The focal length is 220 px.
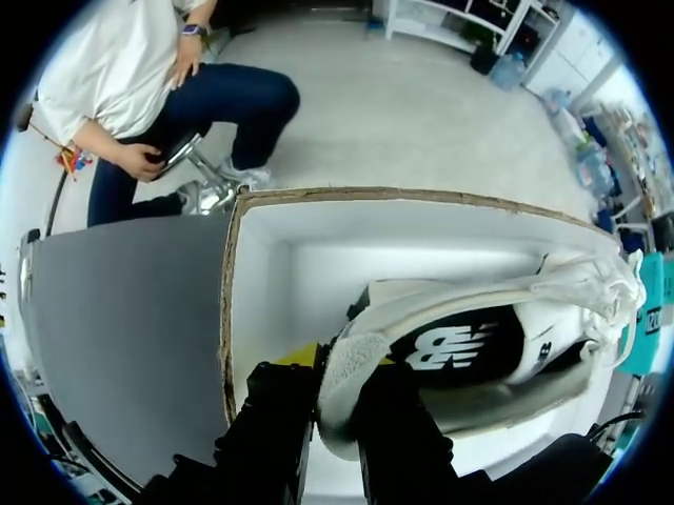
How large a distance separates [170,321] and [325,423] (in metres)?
0.195

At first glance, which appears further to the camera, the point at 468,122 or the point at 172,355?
the point at 468,122

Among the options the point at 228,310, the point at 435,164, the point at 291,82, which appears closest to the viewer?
the point at 228,310

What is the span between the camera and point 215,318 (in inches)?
6.89

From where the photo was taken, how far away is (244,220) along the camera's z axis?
103mm

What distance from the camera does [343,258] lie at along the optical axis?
176 mm

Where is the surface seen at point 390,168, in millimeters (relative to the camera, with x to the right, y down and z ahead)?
(266, -444, 1027)

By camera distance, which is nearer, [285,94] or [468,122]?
[285,94]

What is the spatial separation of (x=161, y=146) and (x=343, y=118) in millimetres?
980

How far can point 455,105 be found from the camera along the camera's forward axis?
112.2 cm

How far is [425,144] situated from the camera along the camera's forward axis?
1.056m

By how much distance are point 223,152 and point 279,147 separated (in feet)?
1.032

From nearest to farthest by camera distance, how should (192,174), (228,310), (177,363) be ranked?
(228,310) < (177,363) < (192,174)

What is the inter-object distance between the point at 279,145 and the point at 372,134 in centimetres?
50.5

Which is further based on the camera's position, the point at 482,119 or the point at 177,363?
the point at 482,119

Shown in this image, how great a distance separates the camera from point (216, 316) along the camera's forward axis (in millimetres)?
175

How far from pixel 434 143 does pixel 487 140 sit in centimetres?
46.0

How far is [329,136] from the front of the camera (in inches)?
42.02

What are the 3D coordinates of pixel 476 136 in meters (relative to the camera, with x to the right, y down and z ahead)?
(0.908, -0.790, 1.076)

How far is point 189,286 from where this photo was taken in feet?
0.592

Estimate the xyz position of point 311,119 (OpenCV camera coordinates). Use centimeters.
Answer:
(-14.6, -79.3, 109.3)

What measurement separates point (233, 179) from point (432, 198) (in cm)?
92.5

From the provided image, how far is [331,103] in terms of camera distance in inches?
43.90
